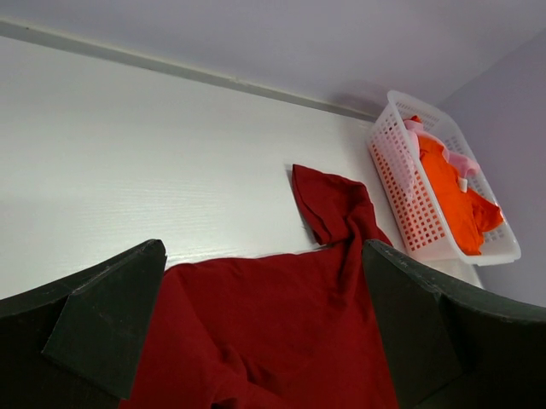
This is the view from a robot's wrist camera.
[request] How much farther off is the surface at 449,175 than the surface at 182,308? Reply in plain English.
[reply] Relative to the surface at 182,308, the surface at 449,175 is further back by 34.5 centimeters.
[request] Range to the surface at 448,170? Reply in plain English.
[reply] In this image, the depth of the surface at 448,170 is roughly 65.7 centimeters.
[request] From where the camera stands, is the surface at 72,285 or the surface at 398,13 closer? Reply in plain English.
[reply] In the comparison between the surface at 72,285 and the surface at 398,13, the closer to the camera is the surface at 72,285.
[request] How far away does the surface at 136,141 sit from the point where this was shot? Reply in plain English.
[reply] The surface at 136,141 is at a depth of 39.0 centimeters.
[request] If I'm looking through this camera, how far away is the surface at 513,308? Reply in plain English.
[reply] The distance from the camera to the surface at 513,308 is 7.0 centimeters.
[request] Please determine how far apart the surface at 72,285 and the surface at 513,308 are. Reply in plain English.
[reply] The actual distance between the surface at 72,285 and the surface at 513,308 is close to 10.8 centimeters.
